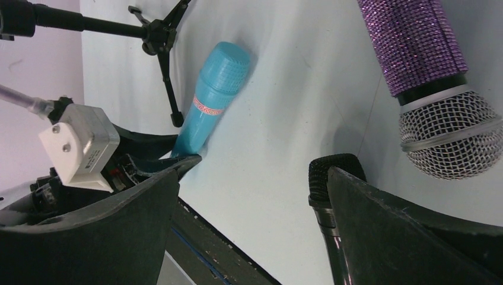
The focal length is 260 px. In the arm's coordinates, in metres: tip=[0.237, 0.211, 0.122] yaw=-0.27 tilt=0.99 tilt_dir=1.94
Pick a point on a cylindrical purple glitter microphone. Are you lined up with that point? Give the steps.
Cylindrical purple glitter microphone: pixel (451, 124)
Spot straight below the gripper: (333, 149)
Error right in the image ≈ 0.086 m
Error up in the image ≈ 0.030 m
Image right, in the arm's axes = (cos(yaw), sin(yaw)) = (cos(-0.27), sin(-0.27)) = (0.964, -0.267)
Image up, in the arm's axes = (-sin(yaw), cos(yaw)) = (0.267, 0.964)
Move = error right × image right + error up × image up = 0.086 × (0.964, -0.267) + 0.030 × (0.267, 0.964) = (0.091, 0.006) m
Goal = tip + move = (0.237, 0.211) + (0.091, 0.006) = (0.328, 0.217) m
Length of the move = √(0.091² + 0.006²) = 0.091 m
Lined up (within 0.02 m)? 0.091 ≥ 0.02, so no
